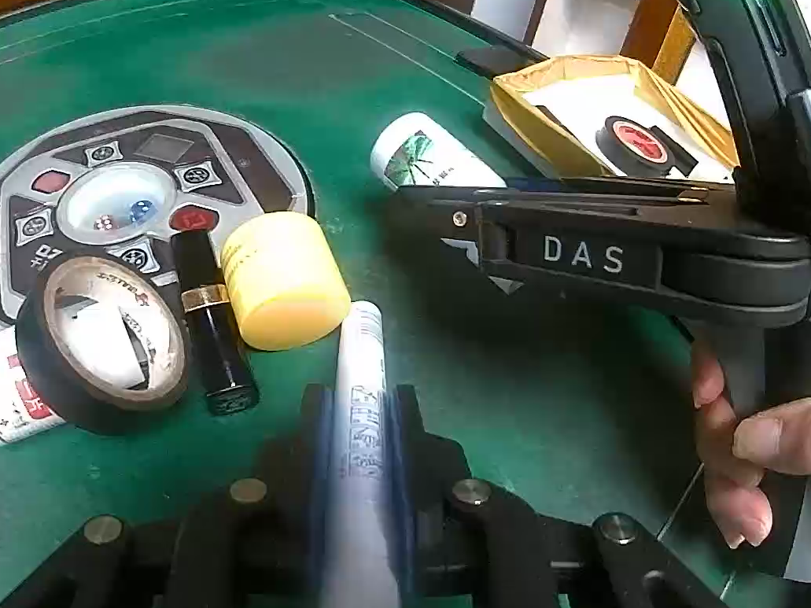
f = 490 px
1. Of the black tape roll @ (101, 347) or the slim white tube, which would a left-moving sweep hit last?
the black tape roll
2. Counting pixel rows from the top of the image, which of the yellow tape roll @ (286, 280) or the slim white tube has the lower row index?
the yellow tape roll
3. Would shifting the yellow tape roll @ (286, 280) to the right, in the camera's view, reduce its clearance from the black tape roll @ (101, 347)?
no
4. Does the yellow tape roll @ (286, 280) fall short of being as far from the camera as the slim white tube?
no
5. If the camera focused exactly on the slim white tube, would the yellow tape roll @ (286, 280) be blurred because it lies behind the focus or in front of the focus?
behind the focus
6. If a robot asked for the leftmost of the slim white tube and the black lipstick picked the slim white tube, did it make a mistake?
yes
